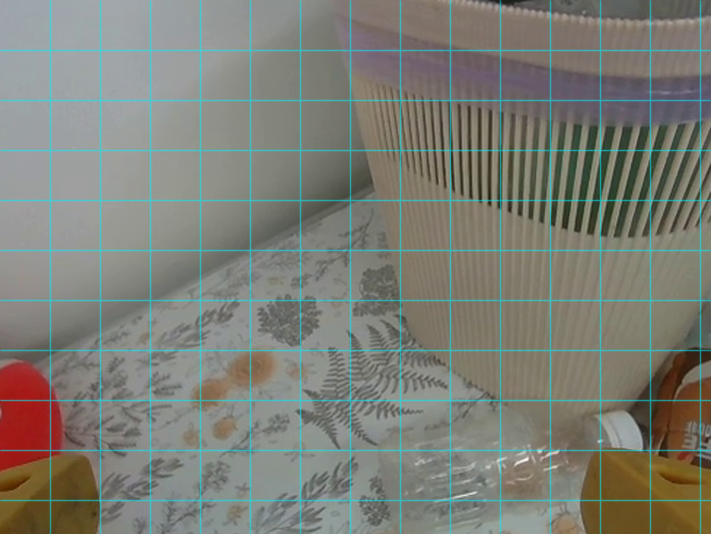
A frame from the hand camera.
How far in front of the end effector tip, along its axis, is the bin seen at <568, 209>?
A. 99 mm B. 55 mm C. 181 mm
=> C.
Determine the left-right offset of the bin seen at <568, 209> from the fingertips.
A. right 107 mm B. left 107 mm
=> A.
